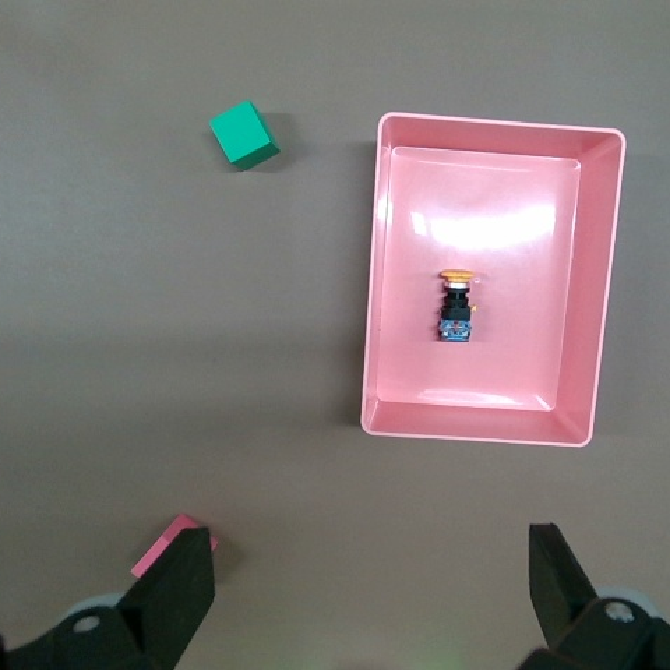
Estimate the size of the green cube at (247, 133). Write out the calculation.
Physical size ≈ 5.3 cm
Opposite edges: (221, 148), (266, 124)
Apparent size = √((266 - 221)² + (148 - 124)²) = 51 px
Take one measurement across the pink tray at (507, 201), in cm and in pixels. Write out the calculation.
Physical size ≈ 32.5 cm
Opposite edges: (481, 440), (502, 122)
Apparent size = √((502 - 481)² + (440 - 122)²) = 319 px
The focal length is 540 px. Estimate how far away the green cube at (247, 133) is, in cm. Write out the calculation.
Distance = focal length · physical size / apparent size = 540 · 5.3 / 51 = 56.1 cm
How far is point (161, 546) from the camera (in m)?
0.633
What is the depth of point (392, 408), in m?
0.637
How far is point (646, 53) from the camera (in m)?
0.602
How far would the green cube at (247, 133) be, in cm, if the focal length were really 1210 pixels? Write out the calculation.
Distance = focal length · physical size / apparent size = 1210 · 5.3 / 51 = 125.7 cm
